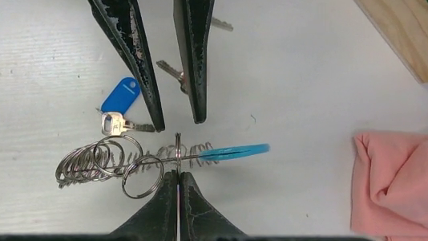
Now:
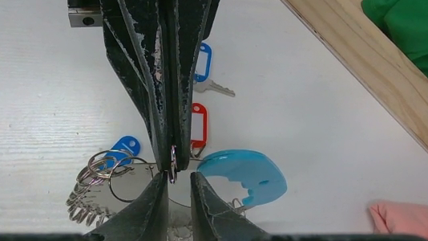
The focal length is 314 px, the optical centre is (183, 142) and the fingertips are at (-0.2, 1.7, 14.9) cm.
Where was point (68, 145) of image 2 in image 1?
[71, 88]
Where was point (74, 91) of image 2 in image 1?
[69, 32]
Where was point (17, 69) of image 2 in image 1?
[7, 10]
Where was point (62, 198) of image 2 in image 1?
[71, 140]
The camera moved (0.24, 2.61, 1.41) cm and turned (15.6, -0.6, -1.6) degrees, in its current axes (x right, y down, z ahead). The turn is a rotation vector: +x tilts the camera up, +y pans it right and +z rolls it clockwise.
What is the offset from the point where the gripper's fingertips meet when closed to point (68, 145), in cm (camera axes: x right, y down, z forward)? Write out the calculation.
In image 1: (71, 88)
Lens distortion: small
Without the rotation = (71, 88) rotated by (-15.6, 0.6, 1.6) degrees = (76, 171)
Disparity in y = 171 − 145 = 26 px
Pixels from centre = 171 − 142 = 29 px
Depth = (focal length × move down − pixels from centre × move ahead) ÷ disparity = (314 × 2.61 − 29 × 1.41) ÷ 26 = (819.54 − 40.89) ÷ 26 = 778.65 ÷ 26 = 29.9 cm
Right of the camera = (x − centre x) × depth ÷ focal length = (68 − 183) × 29.9 ÷ 314 = -11.0 cm
Down from the camera = (y − centre y) × depth ÷ focal length = (145 − 142) × 29.9 ÷ 314 = 0.3 cm
Offset = (right, down, depth) − fingertips = (-11.0, 0.3, 29.9) − (-0.2, 1.7, 14.9) = (-10.8, -1.4, 15.0) cm
Between the fingers? no
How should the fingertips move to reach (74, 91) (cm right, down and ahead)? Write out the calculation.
In image 1: (69, 32)
Lens distortion: small
Without the rotation = (69, 32) rotated by (-15.6, 0.6, 1.6) degrees = (81, 119)
Disparity in y = 119 − 91 = 28 px
Pixels from centre = 119 − 142 = -23 px
Depth = (focal length × move down − pixels from centre × move ahead) ÷ disparity = (314 × 2.61 − (-23) × 1.41) ÷ 28 = (819.54 − (-32.43)) ÷ 28 = 851.97 ÷ 28 = 30.4 cm
Right of the camera = (x − centre x) × depth ÷ focal length = (74 − 183) × 30.4 ÷ 314 = -10.6 cm
Down from the camera = (y − centre y) × depth ÷ focal length = (91 − 142) × 30.4 ÷ 314 = -4.9 cm
Offset = (right, down, depth) − fingertips = (-10.6, -4.9, 30.4) − (-0.2, 1.7, 14.9) = (-10.4, -6.6, 15.5) cm
Between the fingers? no
